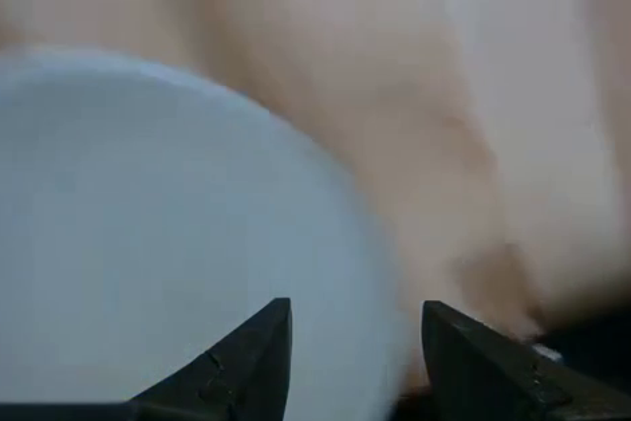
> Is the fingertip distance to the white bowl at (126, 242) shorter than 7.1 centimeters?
No
